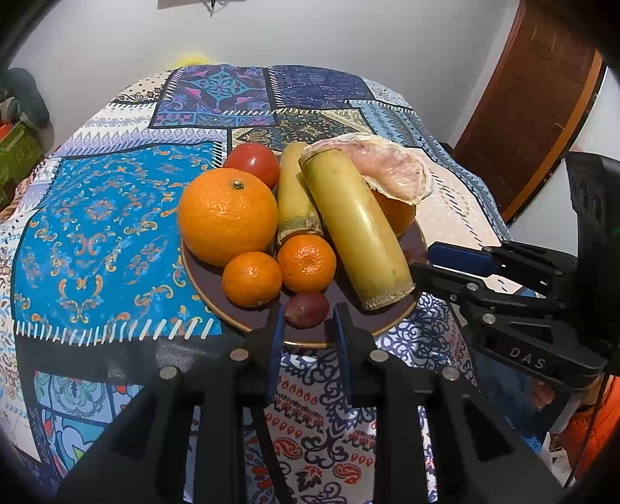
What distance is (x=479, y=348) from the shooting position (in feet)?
0.264

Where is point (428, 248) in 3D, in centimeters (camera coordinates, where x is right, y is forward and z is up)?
(9.0, 16.8, 0.1)

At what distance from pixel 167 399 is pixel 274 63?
1328mm

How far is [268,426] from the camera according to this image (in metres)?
0.106

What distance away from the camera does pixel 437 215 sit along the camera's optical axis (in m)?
0.246

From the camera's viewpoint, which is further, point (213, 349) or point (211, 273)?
point (211, 273)

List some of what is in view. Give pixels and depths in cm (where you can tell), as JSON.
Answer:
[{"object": "peeled pomelo wedge", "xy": [388, 169], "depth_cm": 15.8}, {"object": "dark grape", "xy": [307, 309], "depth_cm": 13.2}, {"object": "patterned cloth", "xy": [97, 233]}, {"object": "big orange", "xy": [228, 215], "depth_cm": 12.4}, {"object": "tomato", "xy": [254, 163], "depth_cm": 17.3}]

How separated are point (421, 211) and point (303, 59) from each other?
3.905 feet

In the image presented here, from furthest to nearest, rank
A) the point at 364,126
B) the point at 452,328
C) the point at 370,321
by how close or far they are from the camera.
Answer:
the point at 364,126 → the point at 452,328 → the point at 370,321

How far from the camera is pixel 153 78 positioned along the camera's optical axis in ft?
0.922

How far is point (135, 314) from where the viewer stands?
0.119 meters

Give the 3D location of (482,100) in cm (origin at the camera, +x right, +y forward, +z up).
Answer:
(141.9, 129.9, 124.2)

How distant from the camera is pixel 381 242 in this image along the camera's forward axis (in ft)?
0.444

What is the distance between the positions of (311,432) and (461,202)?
1.030 ft

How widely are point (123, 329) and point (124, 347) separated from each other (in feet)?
0.039

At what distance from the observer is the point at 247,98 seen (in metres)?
0.358

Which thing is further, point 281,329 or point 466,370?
point 466,370

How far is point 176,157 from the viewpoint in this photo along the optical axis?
239 mm
